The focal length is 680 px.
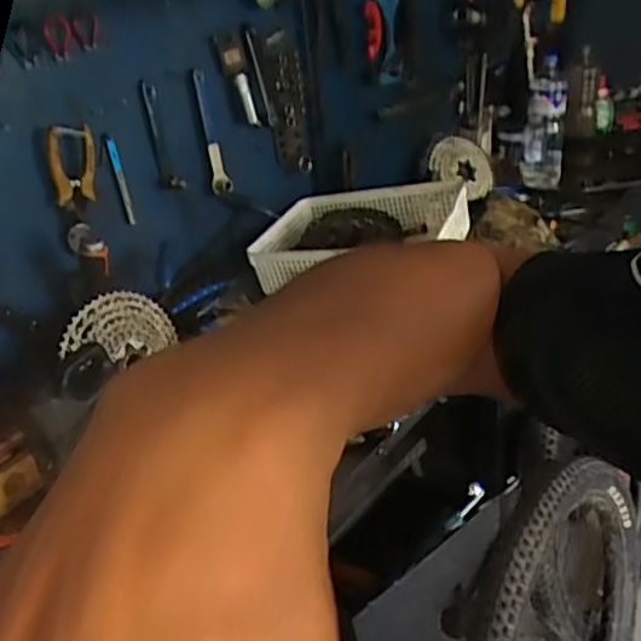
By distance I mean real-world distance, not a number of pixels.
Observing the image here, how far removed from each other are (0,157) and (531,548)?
0.863 m

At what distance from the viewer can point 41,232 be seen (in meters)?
0.869

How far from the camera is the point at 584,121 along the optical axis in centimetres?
180.0

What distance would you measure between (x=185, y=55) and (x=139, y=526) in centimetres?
98.1

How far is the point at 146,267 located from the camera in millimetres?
983

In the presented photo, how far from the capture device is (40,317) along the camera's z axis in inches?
34.06

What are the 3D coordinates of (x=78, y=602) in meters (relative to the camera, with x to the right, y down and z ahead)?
(-0.047, 0.055, 0.132)

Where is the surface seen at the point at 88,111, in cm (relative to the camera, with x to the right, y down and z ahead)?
(-30.9, -27.9, 90.2)

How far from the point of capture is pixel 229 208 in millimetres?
1058

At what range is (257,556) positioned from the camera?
0.440 feet

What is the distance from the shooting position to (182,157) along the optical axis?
1013mm

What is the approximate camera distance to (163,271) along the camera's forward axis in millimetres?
988

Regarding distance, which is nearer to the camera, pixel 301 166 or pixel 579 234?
pixel 301 166

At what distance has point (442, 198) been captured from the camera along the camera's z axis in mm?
1171

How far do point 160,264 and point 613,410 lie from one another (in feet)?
2.670

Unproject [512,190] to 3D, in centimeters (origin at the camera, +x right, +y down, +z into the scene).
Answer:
(43.1, -29.2, 151.7)

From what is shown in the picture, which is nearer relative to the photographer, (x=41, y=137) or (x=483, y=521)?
(x=41, y=137)

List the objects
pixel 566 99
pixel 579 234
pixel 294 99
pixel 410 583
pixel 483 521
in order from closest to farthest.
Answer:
pixel 410 583, pixel 483 521, pixel 294 99, pixel 579 234, pixel 566 99

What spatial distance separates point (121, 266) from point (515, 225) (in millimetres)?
747

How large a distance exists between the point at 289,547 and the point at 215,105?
0.990m

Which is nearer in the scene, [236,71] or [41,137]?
[41,137]

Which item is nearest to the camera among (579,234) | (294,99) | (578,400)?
(578,400)

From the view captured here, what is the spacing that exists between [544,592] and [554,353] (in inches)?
44.74
